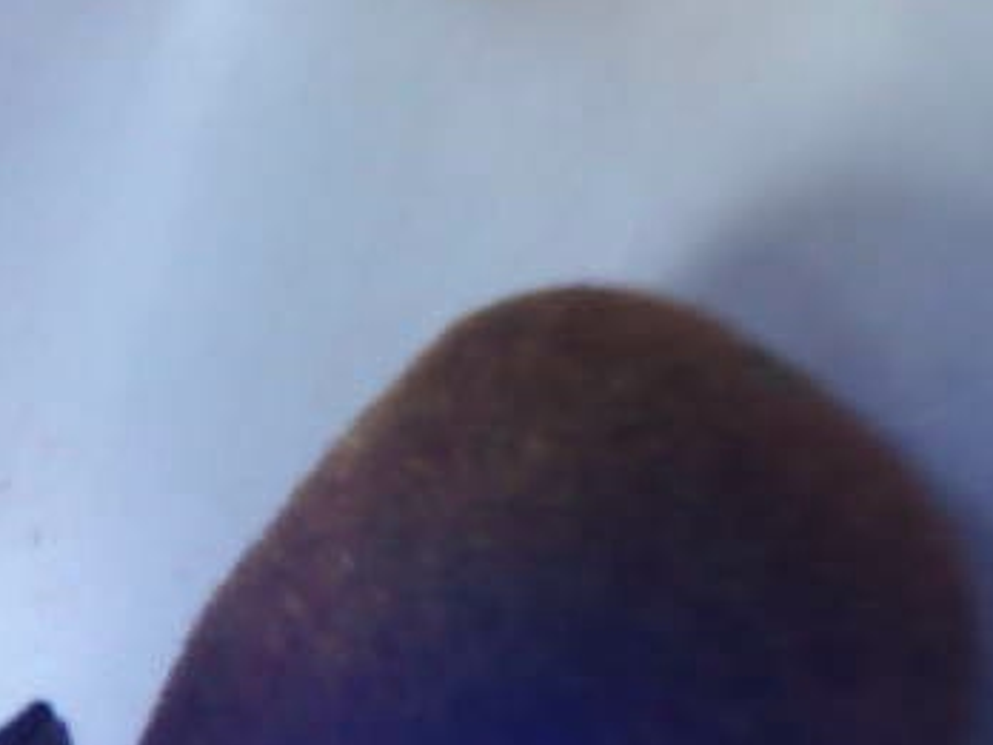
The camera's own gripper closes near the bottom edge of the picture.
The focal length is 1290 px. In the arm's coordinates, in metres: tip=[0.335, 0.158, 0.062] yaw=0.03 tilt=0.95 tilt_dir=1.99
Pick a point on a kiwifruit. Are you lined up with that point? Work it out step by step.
Kiwifruit: at (606, 620)
Spot straight below the gripper: (568, 720)
Gap right in the image ≈ 0.007 m
Gap up in the image ≈ 0.007 m
Image right, in the arm's axes = (cos(yaw), sin(yaw)) = (cos(0.03), sin(0.03)) = (1.000, 0.030)
Image up, in the arm's axes = (-sin(yaw), cos(yaw)) = (-0.030, 1.000)
Move = gap right × image right + gap up × image up = 0.007 × (1.000, 0.030) + 0.007 × (-0.030, 1.000) = (0.007, 0.007) m
Target = tip + move = (0.335, 0.158) + (0.007, 0.007) = (0.342, 0.165) m
Distance to move = √(0.007² + 0.007²) = 0.010 m
Lined up (within 0.02 m)? 0.010 < 0.02, so yes
